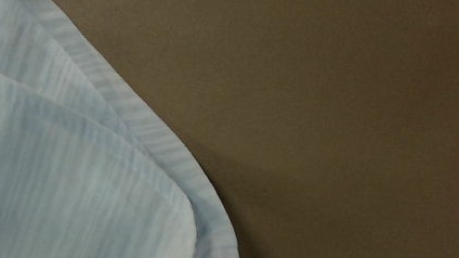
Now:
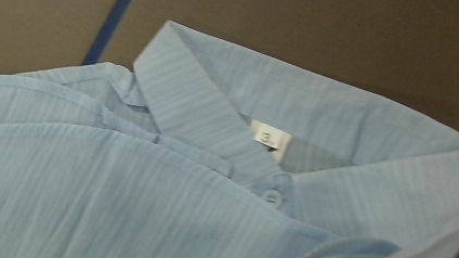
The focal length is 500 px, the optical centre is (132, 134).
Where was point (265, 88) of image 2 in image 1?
out of view
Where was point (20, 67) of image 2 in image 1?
out of view
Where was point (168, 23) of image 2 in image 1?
out of view
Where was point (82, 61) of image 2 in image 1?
out of view
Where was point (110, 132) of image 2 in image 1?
out of view
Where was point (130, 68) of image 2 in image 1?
out of view
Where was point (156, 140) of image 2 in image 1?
out of view
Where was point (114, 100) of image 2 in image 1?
out of view
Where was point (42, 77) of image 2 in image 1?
out of view
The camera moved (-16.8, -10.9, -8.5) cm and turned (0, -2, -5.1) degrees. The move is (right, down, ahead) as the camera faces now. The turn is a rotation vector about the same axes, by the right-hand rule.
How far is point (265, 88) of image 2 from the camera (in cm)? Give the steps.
Same point in image 1: out of view, so can't triangulate
Depth ≈ 31.2 cm
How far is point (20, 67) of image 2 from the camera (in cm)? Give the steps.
Same point in image 1: out of view, so can't triangulate
Depth ≈ 36.0 cm
